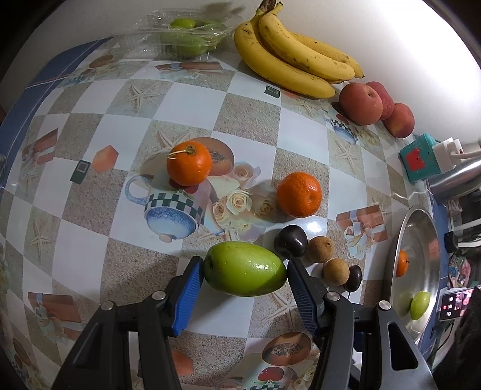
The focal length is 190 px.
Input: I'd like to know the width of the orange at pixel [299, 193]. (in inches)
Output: 1.5 in
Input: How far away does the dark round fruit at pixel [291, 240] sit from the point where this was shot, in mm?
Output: 142 mm
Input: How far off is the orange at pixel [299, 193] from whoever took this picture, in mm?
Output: 139 mm
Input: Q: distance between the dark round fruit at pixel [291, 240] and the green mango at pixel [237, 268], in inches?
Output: 2.2 in
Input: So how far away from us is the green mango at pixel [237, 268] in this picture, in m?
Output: 0.103 m
